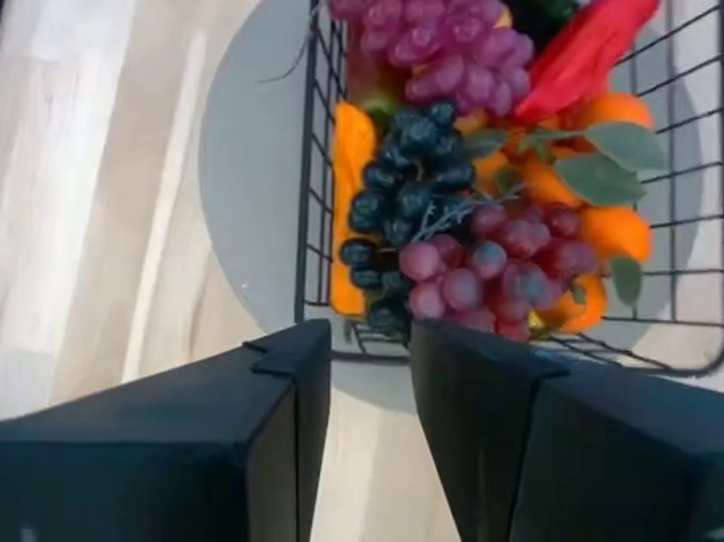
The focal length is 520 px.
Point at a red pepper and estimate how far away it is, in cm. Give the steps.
Location: (570, 69)
Endpoints: (563, 29), (610, 68)
Size in the image = √((610 - 563)² + (68 - 29)²) = 61 px
Physical size ≈ 3.7 cm
Distance from the camera = focal length · physical size / size in the image = 520 · 3.7 / 61 = 31.5 cm
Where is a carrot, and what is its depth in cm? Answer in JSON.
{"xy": [356, 129], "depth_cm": 29.5}
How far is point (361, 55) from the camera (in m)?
0.33
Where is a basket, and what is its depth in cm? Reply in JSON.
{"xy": [684, 225], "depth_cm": 39.0}
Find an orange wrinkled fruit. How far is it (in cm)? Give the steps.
Location: (617, 229)
Endpoints: (617, 206), (617, 254)
Size in the image = 254 - 206 = 48 px
Physical size ≈ 2.8 cm
Distance from the camera = focal length · physical size / size in the image = 520 · 2.8 / 48 = 30.3 cm
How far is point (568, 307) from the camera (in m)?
0.29
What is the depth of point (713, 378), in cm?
37.9
